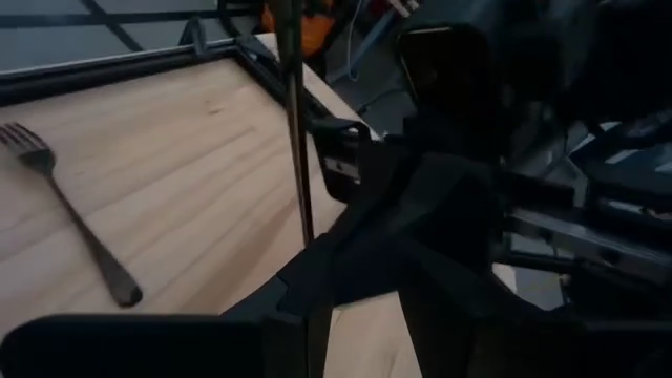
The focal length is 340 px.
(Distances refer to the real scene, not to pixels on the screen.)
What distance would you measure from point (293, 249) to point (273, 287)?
362mm

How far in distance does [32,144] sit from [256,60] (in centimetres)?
37.0

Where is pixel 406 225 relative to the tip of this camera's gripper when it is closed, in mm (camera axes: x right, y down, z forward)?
(17, -6, 24)

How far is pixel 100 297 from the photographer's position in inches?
10.74

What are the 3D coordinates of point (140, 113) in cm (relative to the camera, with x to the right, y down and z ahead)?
(-23.5, -9.3, 40.0)

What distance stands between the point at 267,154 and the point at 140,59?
7.90 inches

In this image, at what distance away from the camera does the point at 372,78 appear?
322.3 cm

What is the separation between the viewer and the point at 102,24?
5.291 ft

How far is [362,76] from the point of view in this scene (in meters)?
3.137

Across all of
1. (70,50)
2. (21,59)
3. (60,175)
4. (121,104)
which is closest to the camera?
(60,175)

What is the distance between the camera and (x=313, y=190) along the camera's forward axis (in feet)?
1.674

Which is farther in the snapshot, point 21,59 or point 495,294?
point 21,59

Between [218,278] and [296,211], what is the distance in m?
0.152

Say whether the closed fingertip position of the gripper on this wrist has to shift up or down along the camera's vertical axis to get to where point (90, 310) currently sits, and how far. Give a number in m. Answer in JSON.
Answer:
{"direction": "down", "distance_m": 0.074}

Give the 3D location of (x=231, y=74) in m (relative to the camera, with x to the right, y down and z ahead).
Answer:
(-0.175, -0.194, 0.555)

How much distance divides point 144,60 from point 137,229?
244 millimetres

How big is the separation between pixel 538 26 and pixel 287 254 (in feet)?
1.135

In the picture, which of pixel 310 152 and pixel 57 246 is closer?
pixel 57 246

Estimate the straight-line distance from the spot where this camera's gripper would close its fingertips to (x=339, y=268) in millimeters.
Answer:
22

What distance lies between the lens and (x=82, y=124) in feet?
1.147

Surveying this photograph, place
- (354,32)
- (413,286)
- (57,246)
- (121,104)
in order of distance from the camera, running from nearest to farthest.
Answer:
(413,286)
(57,246)
(121,104)
(354,32)

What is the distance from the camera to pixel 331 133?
0.695 ft

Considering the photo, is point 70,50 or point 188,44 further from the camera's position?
point 70,50

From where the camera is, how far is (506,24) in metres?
0.126

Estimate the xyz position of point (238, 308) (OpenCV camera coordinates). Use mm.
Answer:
(-18, 21, 61)

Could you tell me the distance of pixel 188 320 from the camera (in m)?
0.035

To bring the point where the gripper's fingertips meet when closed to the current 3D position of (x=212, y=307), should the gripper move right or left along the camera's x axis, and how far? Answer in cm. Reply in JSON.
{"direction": "left", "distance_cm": 13.0}
